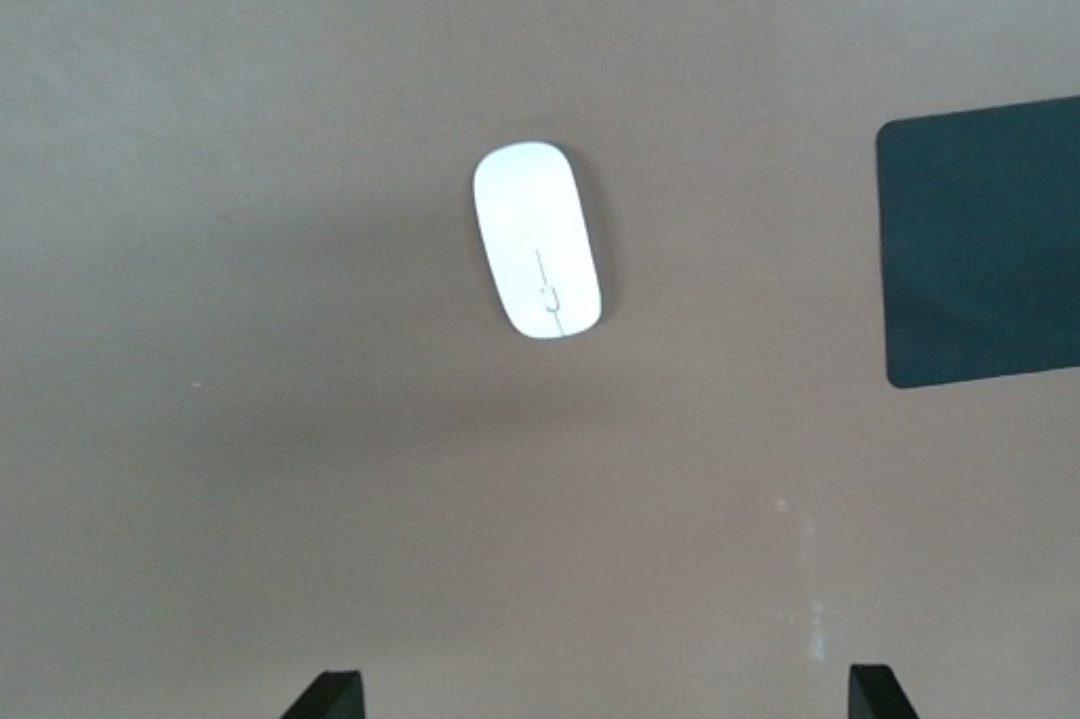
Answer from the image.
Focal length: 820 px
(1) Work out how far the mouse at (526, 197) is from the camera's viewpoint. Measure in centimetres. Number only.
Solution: 45.7
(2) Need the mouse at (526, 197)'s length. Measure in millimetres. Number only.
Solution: 113
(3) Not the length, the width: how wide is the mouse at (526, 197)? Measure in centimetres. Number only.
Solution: 5.8
